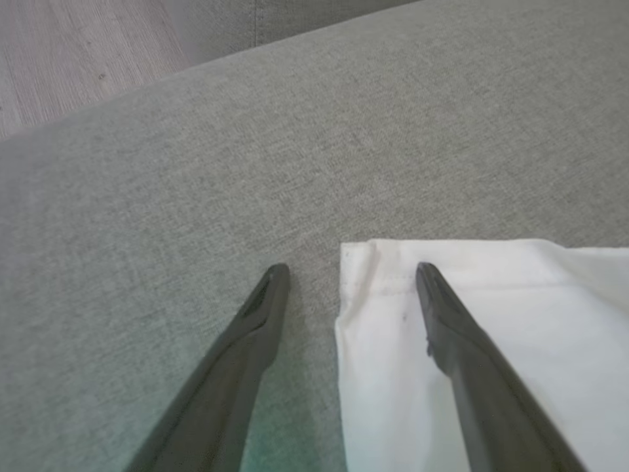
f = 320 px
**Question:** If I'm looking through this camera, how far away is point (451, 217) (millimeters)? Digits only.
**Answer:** 108

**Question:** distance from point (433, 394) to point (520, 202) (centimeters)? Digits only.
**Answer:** 7.5

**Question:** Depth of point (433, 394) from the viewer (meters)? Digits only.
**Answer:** 0.089

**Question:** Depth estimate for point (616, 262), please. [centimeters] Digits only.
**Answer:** 10.1

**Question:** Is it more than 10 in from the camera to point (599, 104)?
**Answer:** Nope

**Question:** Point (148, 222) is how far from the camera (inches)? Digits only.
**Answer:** 4.3

